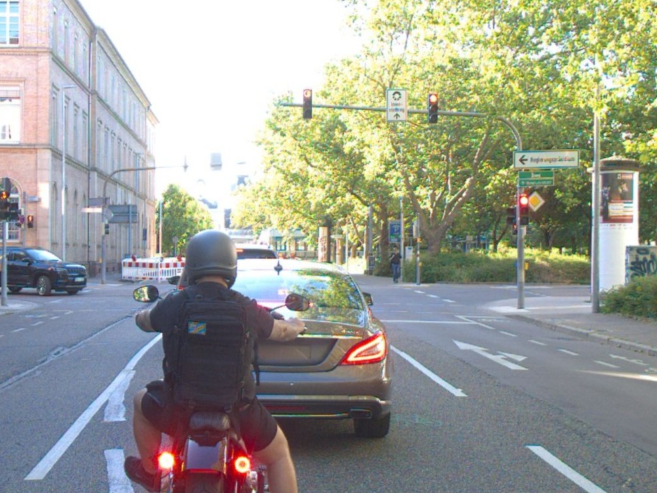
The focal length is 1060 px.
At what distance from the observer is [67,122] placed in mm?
52986

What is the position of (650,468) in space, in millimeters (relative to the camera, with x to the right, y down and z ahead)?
(2351, 1548, 7908)

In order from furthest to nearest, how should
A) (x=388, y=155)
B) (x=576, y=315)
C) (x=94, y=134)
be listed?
1. (x=94, y=134)
2. (x=388, y=155)
3. (x=576, y=315)

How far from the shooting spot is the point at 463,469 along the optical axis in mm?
7721

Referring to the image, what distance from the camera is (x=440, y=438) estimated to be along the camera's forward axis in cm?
890

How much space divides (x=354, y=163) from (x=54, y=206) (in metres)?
25.4

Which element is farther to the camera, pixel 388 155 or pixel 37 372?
pixel 388 155

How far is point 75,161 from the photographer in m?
53.9

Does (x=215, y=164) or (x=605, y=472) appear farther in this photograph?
(x=215, y=164)

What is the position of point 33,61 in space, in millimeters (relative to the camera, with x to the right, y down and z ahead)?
(-13399, -8036, 47520)

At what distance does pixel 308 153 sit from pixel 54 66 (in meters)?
30.0

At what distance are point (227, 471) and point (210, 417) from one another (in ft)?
1.81

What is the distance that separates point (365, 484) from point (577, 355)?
33.9ft

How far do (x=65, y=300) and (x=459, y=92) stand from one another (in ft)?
75.7

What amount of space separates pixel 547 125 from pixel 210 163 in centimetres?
1606

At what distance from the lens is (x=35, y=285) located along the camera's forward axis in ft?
121

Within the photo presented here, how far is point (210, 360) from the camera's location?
4.78m

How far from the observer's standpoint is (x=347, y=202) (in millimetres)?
74733

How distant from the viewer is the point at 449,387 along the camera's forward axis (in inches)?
485

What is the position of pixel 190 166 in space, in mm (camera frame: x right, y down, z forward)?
(-6800, -3749, 51573)

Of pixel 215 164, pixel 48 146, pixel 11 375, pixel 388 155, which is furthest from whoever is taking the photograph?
pixel 388 155

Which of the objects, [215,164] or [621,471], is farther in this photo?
[215,164]

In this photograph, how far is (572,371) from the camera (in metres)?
14.5
